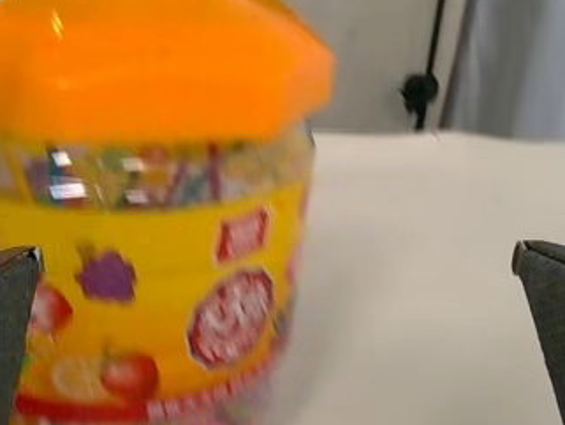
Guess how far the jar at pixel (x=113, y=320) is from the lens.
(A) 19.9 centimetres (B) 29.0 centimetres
(A)
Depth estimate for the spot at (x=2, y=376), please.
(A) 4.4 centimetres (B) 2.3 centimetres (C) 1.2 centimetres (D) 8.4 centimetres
(D)
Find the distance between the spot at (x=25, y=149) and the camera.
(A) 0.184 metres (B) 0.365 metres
(A)
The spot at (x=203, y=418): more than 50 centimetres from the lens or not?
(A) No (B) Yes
(A)
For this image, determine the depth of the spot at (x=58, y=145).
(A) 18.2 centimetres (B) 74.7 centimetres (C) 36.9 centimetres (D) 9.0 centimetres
(A)
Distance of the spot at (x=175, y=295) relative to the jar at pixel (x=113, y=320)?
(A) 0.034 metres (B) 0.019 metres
(B)
